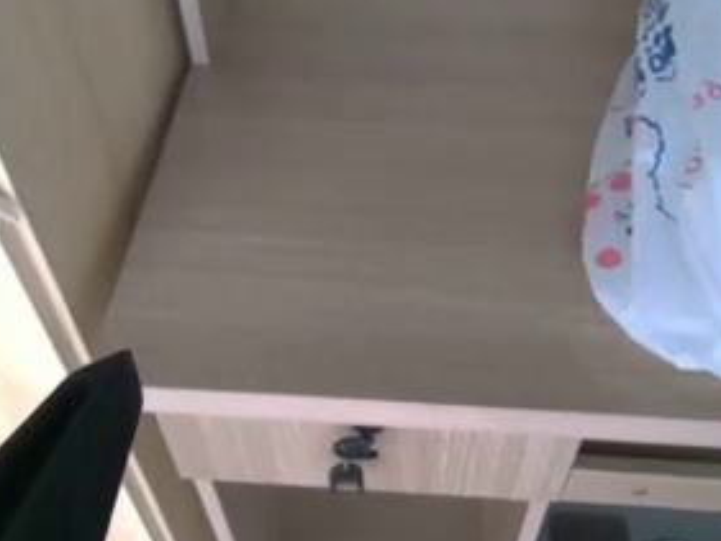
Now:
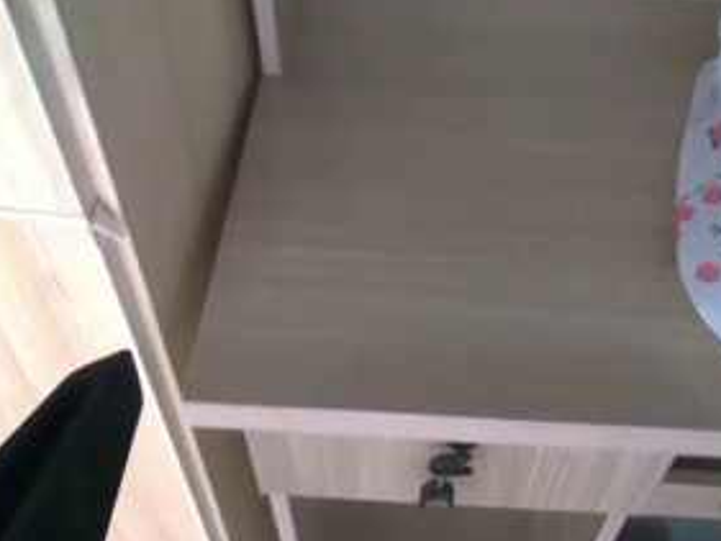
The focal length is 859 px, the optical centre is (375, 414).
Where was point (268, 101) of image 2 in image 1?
[196, 91]
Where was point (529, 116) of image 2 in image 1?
[453, 106]
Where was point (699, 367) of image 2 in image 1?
[599, 352]
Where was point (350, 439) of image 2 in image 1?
[257, 422]
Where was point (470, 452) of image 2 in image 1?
[375, 435]
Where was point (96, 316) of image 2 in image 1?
[1, 299]
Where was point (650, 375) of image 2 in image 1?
[550, 359]
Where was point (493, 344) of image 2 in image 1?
[397, 329]
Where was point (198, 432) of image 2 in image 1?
hidden
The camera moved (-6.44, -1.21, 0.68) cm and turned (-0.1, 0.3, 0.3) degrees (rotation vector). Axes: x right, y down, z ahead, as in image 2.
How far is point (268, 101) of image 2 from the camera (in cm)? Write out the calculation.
Match in image 1: (196, 91)
Lens distortion: small
Corrected for the turn = (196, 91) rotated by (0.1, -0.3, -0.3) degrees = (189, 90)
Parallax in x = 189 - 268 = -79 px
Pixels from centre = 189 - 375 = -186 px
Depth = (focal length × move right - pixels from centre × move ahead) / parallax = (859 × (-6.44) - (-186) × 0.68) / (-79) = (-5531.96 - (-126.48)) / (-79) = -5405.48 / (-79) = 68.4 cm
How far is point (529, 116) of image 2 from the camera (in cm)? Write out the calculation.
Match in image 1: (453, 106)
Lens distortion: small
Corrected for the turn = (453, 106) rotated by (0.1, -0.3, -0.3) degrees = (447, 104)
Parallax in x = 447 - 529 = -82 px
Pixels from centre = 447 - 375 = 72 px
Depth = (focal length × move right - pixels from centre × move ahead) / parallax = (859 × (-6.44) - 72 × 0.68) / (-82) = (-5531.96 - 48.96) / (-82) = -5580.92 / (-82) = 68.1 cm
